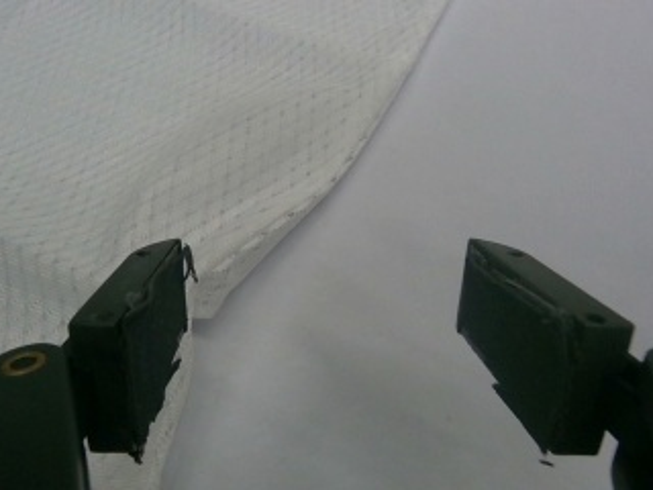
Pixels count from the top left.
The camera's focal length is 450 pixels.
Question: Depth of point x=554, y=350 from the viewer?
1) 2.9 inches 2) 1.7 inches 3) 5.1 inches
Answer: 1) 2.9 inches

Question: what's the real distance point x=39, y=227 to point x=380, y=80
1) 6.3 inches 2) 4.1 inches
Answer: 1) 6.3 inches

Question: How far is point x=101, y=152 from where the picture was taken?
1) 7.1 inches 2) 14.3 inches 3) 10.1 inches
Answer: 1) 7.1 inches

Question: How far is point x=592, y=468 from where the picture was taken?
1) 8.0 inches 2) 2.7 inches 3) 3.9 inches 4) 5.6 inches
Answer: 4) 5.6 inches

Question: What's the z-distance of point x=11, y=145 from the camera?
1) 10.9 inches 2) 17.0 inches 3) 7.0 inches 4) 26.5 inches
Answer: 3) 7.0 inches

Question: Estimate the real-world distance between point x=11, y=145 and point x=101, y=152.
1) 1.5 inches 2) 0.8 inches
Answer: 1) 1.5 inches

Question: Tell me how far into the scene point x=39, y=227 sits, measured from the camera.
1) 3.1 inches 2) 6.4 inches 3) 13.3 inches 4) 1.5 inches
Answer: 2) 6.4 inches

